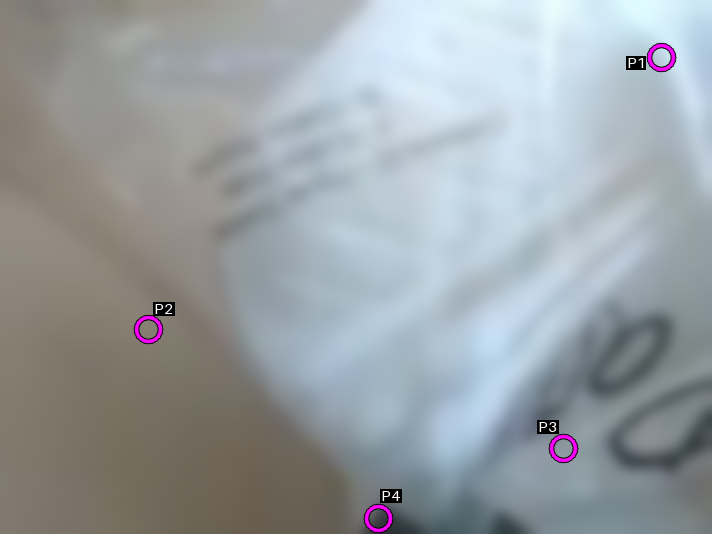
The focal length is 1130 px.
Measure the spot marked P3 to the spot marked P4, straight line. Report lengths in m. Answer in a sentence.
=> The spot marked P3 and the spot marked P4 sit about 0.023 m from each other.
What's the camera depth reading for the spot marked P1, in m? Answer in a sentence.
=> The distance between the lens and the spot marked P1 is 0.105 m.
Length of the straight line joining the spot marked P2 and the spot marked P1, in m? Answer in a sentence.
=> The actual distance between the spot marked P2 and the spot marked P1 is close to 0.062 m.
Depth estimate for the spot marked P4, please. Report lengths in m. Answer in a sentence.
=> The picture puts the spot marked P4 at a depth of 0.098 m.
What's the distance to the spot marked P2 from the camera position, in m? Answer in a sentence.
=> In this image, the depth of the spot marked P2 is roughly 0.128 m.
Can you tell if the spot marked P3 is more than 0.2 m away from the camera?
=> No
